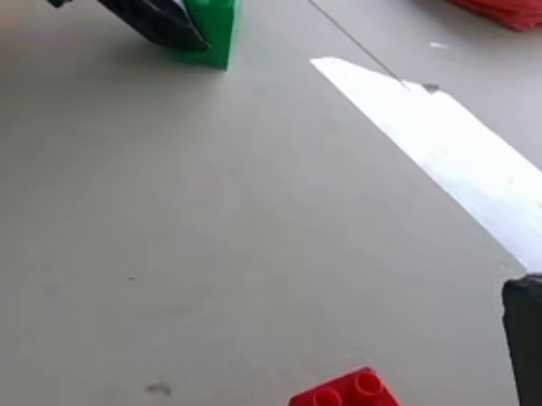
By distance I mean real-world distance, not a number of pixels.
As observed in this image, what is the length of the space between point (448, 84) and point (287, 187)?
146 millimetres

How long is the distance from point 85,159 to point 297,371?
0.143 m

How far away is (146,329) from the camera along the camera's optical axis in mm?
271

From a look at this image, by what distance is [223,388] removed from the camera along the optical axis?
0.258 m

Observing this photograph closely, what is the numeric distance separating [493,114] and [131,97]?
0.199 meters

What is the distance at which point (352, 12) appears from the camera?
48.7 centimetres

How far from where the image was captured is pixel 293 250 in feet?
1.030

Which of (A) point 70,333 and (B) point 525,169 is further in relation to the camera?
(B) point 525,169

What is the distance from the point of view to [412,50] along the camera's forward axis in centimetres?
46.5

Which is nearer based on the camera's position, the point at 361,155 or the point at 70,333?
the point at 70,333

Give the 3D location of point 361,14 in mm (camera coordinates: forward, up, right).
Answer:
(487, 120, 57)

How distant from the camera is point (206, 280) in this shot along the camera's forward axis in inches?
11.54

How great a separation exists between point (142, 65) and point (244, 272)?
0.524 feet

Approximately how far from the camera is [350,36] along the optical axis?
1.524 feet

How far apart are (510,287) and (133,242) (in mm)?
220

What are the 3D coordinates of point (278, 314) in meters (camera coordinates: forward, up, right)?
(0.286, -0.043, 0.002)

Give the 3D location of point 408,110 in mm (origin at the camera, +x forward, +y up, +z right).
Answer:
(413, 49, 73)

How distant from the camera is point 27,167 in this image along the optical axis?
32.8cm

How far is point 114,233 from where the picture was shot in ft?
1.006

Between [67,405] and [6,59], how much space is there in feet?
0.712
